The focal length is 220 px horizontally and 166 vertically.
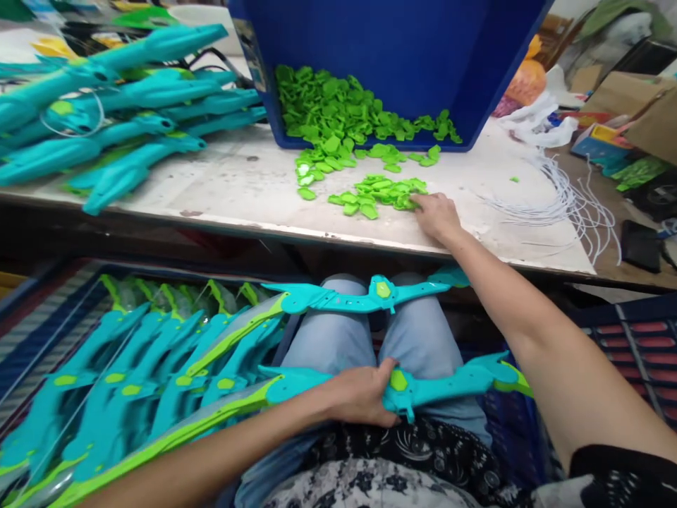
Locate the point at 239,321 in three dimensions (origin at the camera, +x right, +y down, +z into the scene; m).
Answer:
(-0.160, 0.152, 0.430)

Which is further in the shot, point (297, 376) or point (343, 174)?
point (343, 174)

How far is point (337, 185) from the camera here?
456 mm

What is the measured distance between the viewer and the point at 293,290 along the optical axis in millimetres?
444

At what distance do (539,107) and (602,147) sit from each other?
23.2 cm

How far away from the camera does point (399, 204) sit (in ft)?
1.351

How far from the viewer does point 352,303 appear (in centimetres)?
41.1

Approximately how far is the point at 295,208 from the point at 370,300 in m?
0.258

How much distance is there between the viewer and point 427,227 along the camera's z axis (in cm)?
35.5

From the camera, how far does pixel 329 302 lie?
412 millimetres

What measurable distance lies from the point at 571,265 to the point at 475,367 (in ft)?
0.986

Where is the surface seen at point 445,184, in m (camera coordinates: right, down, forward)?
(0.240, -0.208, 0.464)

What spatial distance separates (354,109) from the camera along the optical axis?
20.16 inches

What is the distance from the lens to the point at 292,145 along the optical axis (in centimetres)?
52.1

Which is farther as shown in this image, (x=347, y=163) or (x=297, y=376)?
(x=347, y=163)

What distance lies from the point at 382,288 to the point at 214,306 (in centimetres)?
61.0

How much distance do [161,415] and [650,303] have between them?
106.1 centimetres

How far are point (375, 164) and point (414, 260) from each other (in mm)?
770

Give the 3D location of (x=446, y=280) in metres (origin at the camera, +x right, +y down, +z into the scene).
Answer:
(0.220, 0.071, 0.419)

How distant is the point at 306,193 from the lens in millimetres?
445
